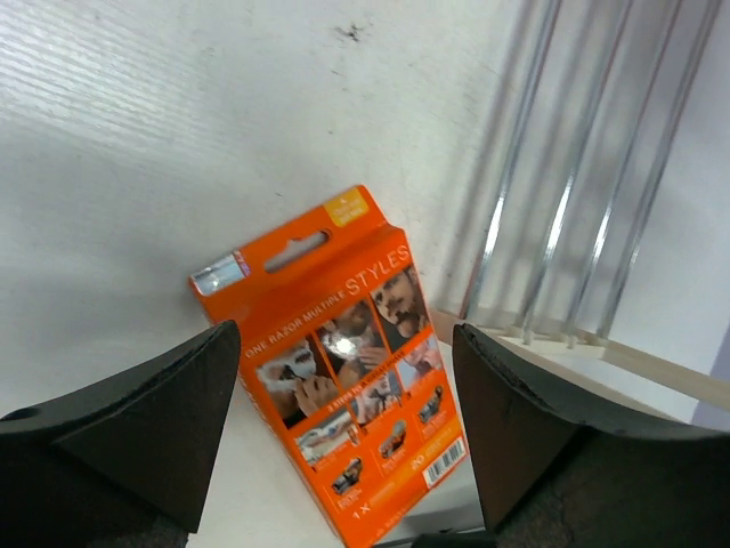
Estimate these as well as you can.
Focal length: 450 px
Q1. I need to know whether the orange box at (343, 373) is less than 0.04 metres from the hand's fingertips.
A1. Nope.

